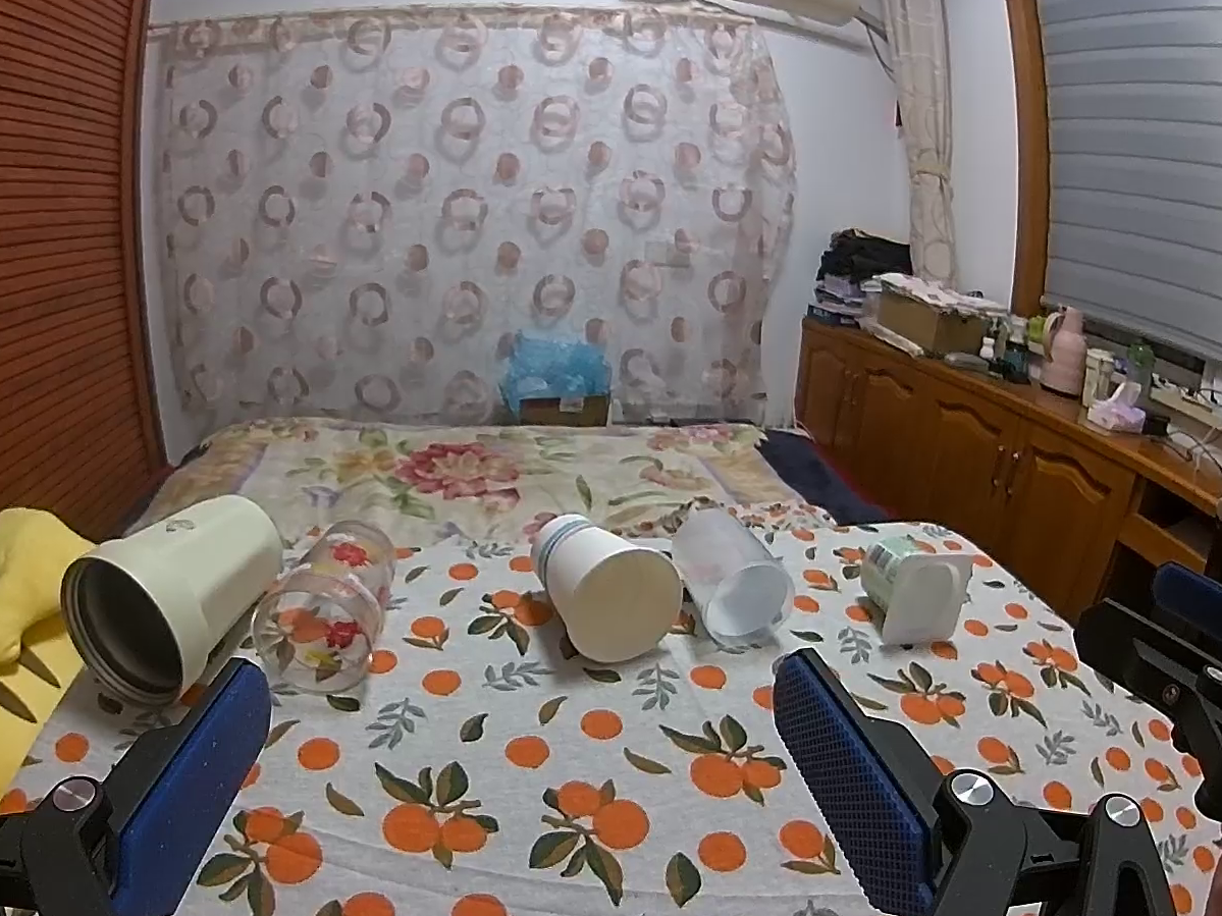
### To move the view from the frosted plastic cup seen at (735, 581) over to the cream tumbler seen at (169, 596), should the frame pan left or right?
left

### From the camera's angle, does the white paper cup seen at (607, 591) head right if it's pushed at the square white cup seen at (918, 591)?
yes

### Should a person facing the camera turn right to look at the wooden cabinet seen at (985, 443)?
no

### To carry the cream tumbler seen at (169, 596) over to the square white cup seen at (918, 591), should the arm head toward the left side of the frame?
no

